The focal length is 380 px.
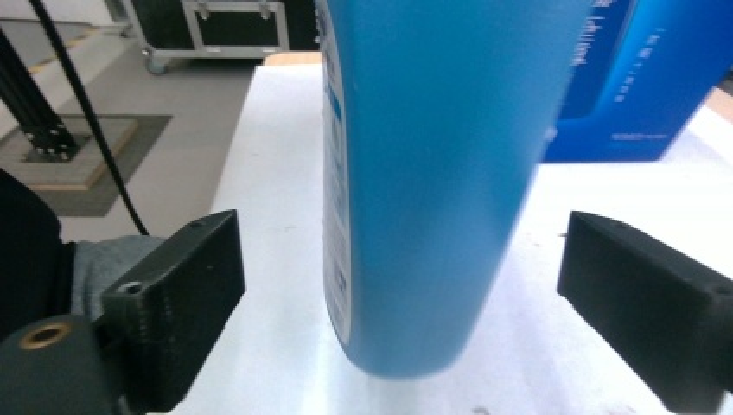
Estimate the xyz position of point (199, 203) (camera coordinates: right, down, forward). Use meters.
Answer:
(-0.584, -0.013, 1.320)

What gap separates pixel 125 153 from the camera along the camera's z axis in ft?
5.031

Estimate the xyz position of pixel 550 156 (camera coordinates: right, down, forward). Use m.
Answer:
(0.161, -0.044, 0.325)

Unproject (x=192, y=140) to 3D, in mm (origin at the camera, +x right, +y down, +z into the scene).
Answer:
(-740, -283, 1602)

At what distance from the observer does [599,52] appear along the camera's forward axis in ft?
0.849

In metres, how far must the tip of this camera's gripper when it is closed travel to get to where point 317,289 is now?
0.134

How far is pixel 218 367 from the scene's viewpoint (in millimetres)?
197

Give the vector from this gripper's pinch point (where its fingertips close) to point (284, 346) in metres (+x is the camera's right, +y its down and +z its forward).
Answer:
(-0.053, 0.070, 0.093)

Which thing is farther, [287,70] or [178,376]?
[287,70]

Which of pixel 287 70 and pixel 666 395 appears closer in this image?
pixel 666 395

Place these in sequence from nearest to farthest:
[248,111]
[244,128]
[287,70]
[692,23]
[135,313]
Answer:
[135,313], [692,23], [244,128], [248,111], [287,70]

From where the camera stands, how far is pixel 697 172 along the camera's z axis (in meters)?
0.326

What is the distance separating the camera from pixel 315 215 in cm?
27.9

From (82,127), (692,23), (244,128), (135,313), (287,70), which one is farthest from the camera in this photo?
(82,127)

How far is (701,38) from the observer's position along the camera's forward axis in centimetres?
25.6

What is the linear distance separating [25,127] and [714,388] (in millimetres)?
1852

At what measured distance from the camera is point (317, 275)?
0.787 feet

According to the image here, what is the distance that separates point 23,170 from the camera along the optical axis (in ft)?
4.571

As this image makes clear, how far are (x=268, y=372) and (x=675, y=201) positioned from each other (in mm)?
328

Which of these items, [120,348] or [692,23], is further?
[692,23]

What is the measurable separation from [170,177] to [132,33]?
1688 mm

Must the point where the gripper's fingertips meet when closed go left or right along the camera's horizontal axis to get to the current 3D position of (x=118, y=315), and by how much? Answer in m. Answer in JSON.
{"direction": "left", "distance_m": 0.050}

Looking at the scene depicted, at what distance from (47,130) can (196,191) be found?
607 millimetres

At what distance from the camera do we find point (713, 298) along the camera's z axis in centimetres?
6.0

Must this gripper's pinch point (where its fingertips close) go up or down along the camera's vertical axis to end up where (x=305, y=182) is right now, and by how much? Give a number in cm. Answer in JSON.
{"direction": "up", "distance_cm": 2.7}

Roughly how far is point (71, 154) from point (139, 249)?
147.5 centimetres

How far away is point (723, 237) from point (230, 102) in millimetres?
1897
